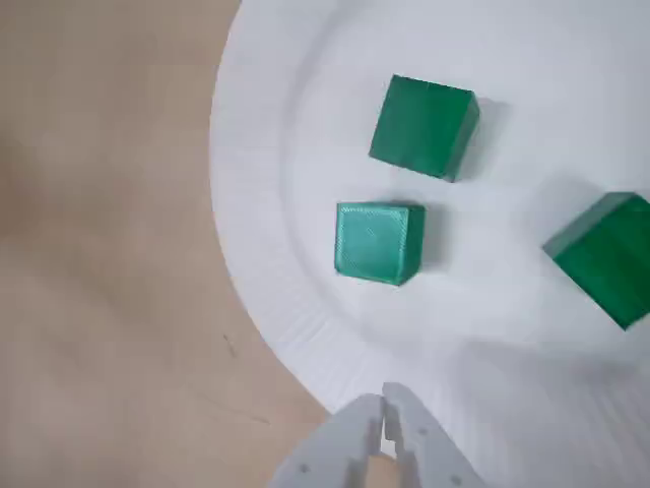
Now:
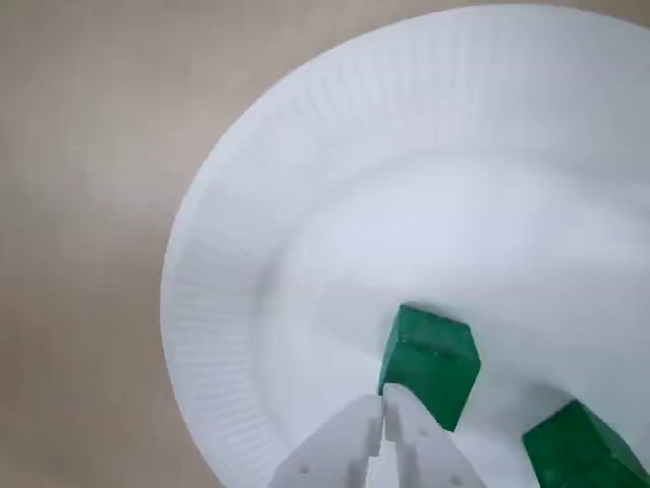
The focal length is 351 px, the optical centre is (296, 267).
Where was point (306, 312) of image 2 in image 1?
[323, 121]
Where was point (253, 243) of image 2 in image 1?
[280, 49]
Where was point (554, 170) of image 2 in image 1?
out of view
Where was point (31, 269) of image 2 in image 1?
[113, 117]
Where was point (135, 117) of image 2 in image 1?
out of view
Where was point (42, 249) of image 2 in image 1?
[122, 97]
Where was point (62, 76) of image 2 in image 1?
out of view
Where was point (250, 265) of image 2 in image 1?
[276, 73]
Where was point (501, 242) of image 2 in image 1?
[520, 18]
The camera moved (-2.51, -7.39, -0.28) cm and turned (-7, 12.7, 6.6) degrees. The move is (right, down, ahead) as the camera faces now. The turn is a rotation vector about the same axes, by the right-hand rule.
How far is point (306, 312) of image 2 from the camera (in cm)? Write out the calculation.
Match in image 1: (323, 121)
Lens distortion: small
Without the rotation = (323, 121) rotated by (7, -12.7, -6.6) degrees = (223, 68)
Parallax in y = 68 - 312 = -244 px
Pixels from centre = 68 - 267 = -199 px
Depth = (focal length · move down - pixels from centre · move ahead) / parallax = (351 · (-7.39) - (-199) · (-0.28)) / (-244) = (-2593.89 - 55.72) / (-244) = -2649.61 / (-244) = 10.9 cm
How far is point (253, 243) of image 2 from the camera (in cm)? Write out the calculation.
Match in image 1: (280, 49)
Lens distortion: small
Without the rotation = (280, 49) rotated by (7, -12.7, -6.6) degrees = (163, -19)
Parallax in y = -19 - 243 = -262 px
Pixels from centre = -19 - 267 = -286 px
Depth = (focal length · move down - pixels from centre · move ahead) / parallax = (351 · (-7.39) - (-286) · (-0.28)) / (-262) = (-2593.89 - 80.08) / (-262) = -2673.97 / (-262) = 10.2 cm
